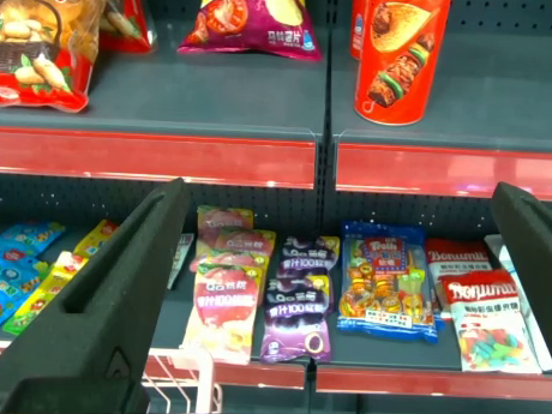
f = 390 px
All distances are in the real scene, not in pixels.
Input: Can you measure the spot at pixel (70, 73) to the spot at pixel (195, 306)? A rough figure will do. Write numbers in words.
Output: sixteen inches
Input: Can you measure the spot at pixel (59, 9) to the spot at pixel (496, 331)? A rough figure will do. Write numbers in words.
Output: twenty-eight inches
Input: Can you measure the spot at pixel (508, 97) to the spot at pixel (304, 149)? A rough figure will do. Write numbers in words.
Output: nine inches
Input: So how far away from us is the spot at pixel (508, 97) in this picture? A rough figure will do. Write numbers in words.
Output: fifteen inches
Input: distance camera the spot at pixel (70, 73)
A rough figure will do. Write numbers in words.
Output: fifteen inches
Input: how far away is the spot at pixel (195, 306) from the camera in this shot
A rough figure will do. Write numbers in words.
Output: twenty-six inches
